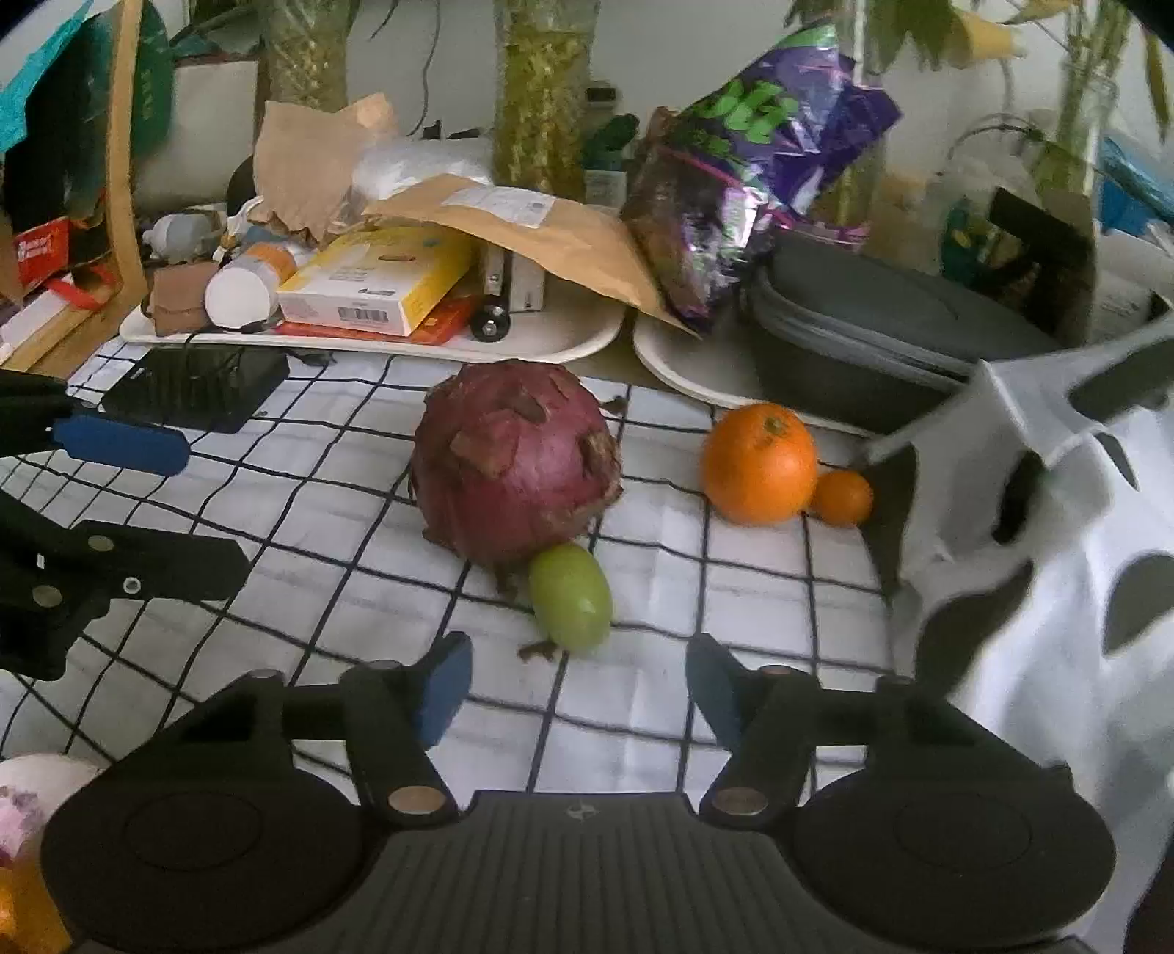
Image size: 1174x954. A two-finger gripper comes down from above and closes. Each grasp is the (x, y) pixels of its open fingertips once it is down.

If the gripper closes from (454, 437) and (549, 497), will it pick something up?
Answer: No

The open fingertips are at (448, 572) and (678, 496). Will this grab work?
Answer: No

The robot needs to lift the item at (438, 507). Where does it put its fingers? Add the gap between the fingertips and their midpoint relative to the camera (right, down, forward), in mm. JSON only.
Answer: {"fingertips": [[402, 500], [624, 443]], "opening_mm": 84, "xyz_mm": [-22, -14, 194]}

